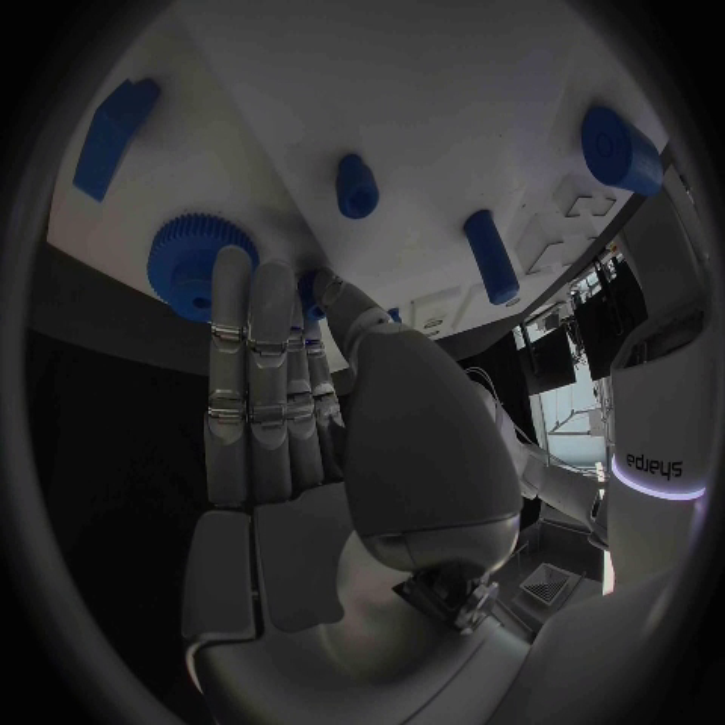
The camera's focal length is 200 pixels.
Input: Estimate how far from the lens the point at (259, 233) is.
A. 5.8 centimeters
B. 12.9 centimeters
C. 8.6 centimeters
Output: C. 8.6 centimeters
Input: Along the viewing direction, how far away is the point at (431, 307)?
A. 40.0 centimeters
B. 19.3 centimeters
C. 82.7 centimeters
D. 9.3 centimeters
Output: B. 19.3 centimeters
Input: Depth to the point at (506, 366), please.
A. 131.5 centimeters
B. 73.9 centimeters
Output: A. 131.5 centimeters
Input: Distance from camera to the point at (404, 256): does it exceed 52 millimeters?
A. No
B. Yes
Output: B. Yes
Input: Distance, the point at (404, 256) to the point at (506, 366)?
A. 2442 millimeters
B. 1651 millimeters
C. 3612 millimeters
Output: B. 1651 millimeters
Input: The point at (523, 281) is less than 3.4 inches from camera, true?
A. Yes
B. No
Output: B. No
